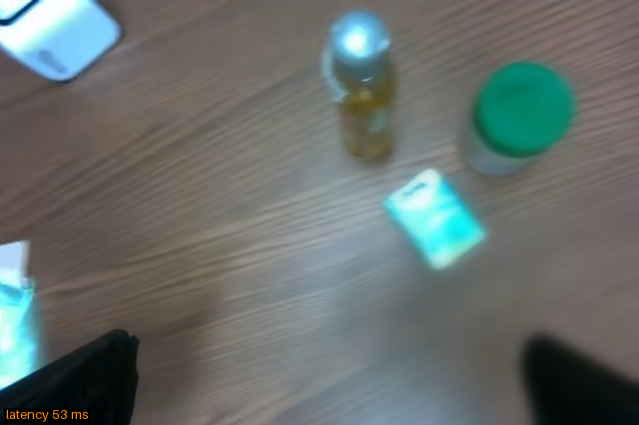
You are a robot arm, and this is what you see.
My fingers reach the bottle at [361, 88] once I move 1.1 cm right, 4.3 cm up and 16.4 cm forward.
